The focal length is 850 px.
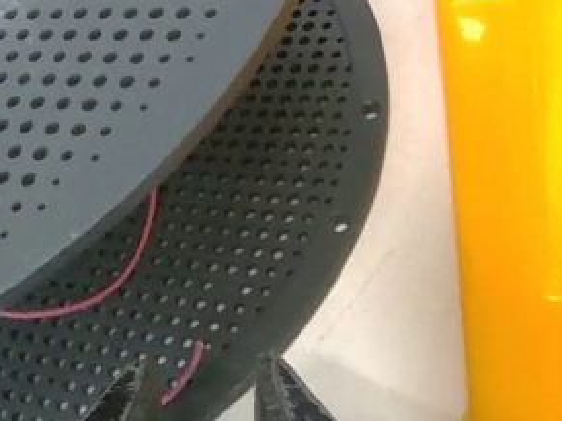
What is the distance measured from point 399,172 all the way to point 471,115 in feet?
0.26

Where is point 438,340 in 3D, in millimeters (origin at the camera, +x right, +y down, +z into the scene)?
(30, 25, 162)

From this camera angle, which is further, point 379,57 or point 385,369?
point 379,57

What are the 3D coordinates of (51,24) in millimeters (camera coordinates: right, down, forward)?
(-38, -30, 137)

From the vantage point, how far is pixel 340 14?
21.5 cm

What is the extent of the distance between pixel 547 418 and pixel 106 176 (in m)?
0.07

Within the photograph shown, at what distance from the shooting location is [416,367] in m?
0.16

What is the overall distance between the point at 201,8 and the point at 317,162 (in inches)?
2.61

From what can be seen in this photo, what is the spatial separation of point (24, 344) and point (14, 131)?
73mm

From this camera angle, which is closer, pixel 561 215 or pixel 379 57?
pixel 561 215

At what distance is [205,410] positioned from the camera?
0.16 metres

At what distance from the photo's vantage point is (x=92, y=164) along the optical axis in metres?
0.12

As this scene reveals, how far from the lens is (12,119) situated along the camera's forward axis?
127 millimetres

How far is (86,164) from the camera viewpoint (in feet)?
0.39

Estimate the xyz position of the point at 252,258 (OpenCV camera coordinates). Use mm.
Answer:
(-6, 10, 179)

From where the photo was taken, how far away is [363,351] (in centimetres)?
16.4

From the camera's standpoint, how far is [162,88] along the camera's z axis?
0.402ft

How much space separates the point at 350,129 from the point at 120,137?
3.29 inches

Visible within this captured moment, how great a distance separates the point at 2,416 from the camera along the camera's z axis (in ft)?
0.57

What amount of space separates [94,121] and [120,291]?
70 millimetres
